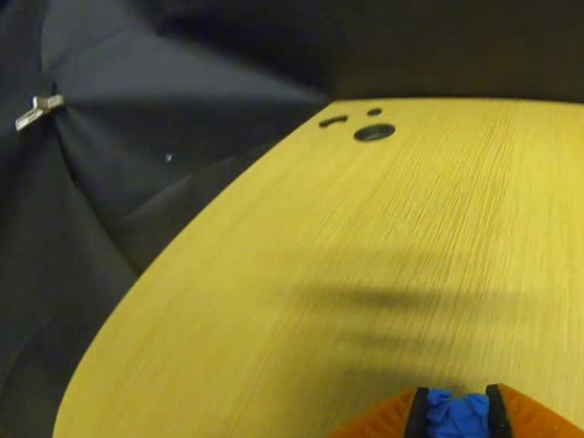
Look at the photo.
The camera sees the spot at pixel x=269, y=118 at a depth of 60.8 cm.
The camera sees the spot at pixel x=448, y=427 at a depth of 10.0 cm.
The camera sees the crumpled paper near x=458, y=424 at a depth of 9.9 cm.
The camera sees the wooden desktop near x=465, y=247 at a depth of 24.3 cm.
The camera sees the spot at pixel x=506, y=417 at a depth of 8.9 cm.
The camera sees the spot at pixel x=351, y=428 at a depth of 10.4 cm.
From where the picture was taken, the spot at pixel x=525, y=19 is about 28.9 cm away.
